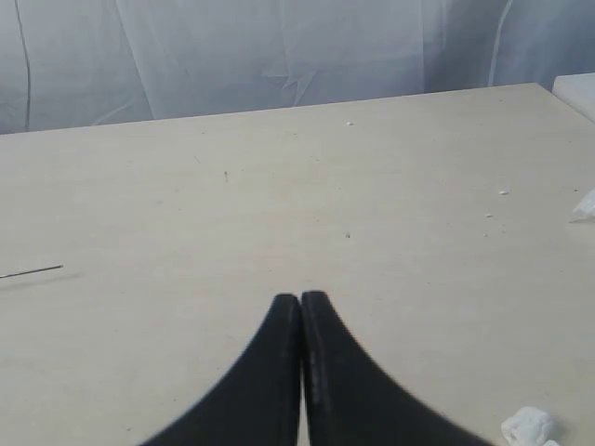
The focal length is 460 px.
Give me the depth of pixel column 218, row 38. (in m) 0.738
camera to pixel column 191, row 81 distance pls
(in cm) 77.8
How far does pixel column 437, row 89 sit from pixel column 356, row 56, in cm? 15.7
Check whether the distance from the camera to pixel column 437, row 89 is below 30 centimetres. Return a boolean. False
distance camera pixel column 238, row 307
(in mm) 354
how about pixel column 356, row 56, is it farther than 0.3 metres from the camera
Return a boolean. True
